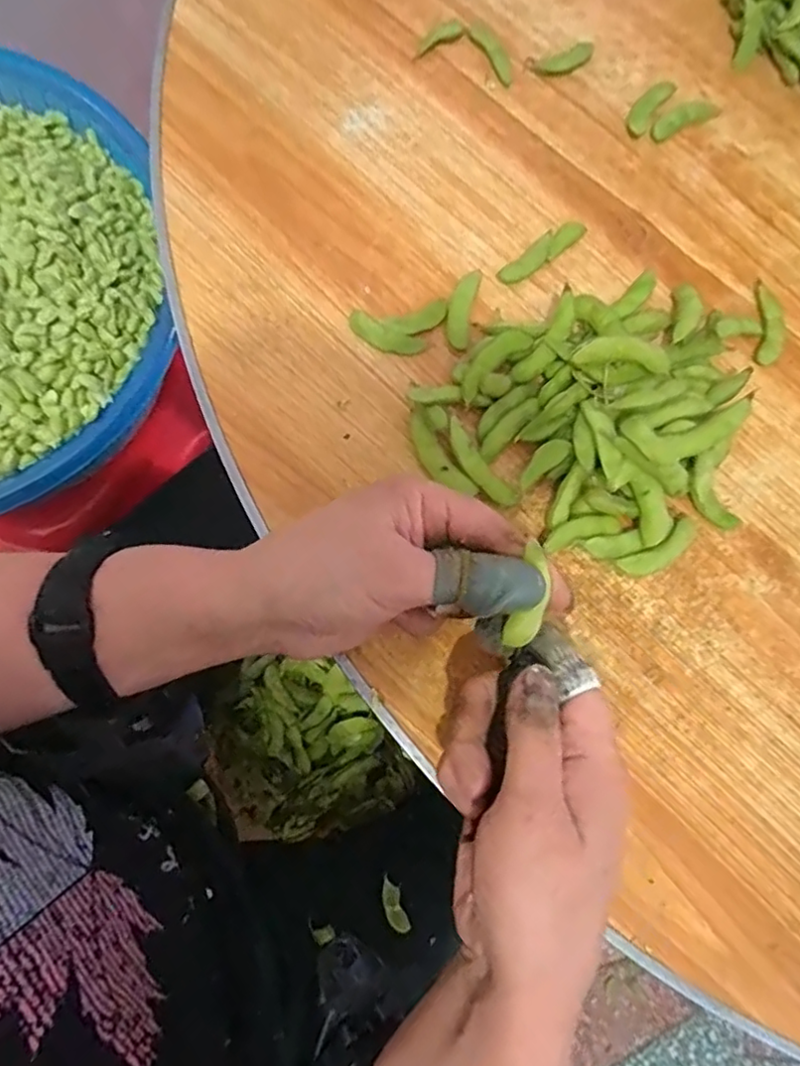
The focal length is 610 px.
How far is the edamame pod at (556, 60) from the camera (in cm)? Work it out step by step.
Endpoints: (529, 68), (593, 47)
Actual size ≈ 4.4 cm
Size in the image = √((593 - 529)² + (68 - 47)²) = 67 px
Depth = focal length × actual size / size in the image = 610 × 4.4 / 67 = 40.1 cm
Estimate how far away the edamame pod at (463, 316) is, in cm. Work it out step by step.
Endpoints: (470, 272), (456, 350)
Actual size ≈ 4.6 cm
Size in the image = √((470 - 456)² + (350 - 272)²) = 79 px
Depth = focal length × actual size / size in the image = 610 × 4.6 / 79 = 35.5 cm
